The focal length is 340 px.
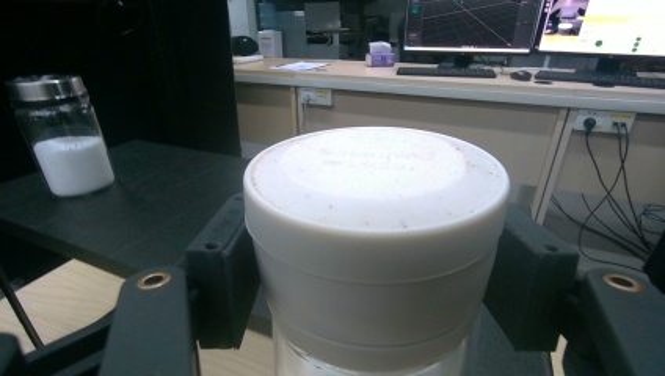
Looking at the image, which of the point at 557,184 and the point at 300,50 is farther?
the point at 300,50

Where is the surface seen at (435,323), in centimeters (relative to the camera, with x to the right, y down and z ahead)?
(2.0, 2.6, 6.5)

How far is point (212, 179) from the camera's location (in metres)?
0.33

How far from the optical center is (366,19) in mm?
4247

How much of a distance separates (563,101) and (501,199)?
138.2 cm

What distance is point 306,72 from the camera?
152.4 cm

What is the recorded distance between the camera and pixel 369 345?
0.214 feet

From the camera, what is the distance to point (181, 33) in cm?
138.0

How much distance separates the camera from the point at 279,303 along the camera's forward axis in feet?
0.23

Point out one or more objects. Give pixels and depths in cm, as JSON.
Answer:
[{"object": "desk", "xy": [438, 86], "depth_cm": 131.4}]

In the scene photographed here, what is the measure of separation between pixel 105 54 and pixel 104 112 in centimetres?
22.0

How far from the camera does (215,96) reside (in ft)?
4.78

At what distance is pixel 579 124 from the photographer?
118.9 centimetres

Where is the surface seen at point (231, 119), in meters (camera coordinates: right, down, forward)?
(-0.440, -0.298, 1.490)

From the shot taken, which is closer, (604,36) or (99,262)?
(99,262)

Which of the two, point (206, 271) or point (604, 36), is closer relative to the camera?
point (206, 271)

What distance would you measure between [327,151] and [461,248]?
0.04m

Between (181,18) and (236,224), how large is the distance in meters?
1.55
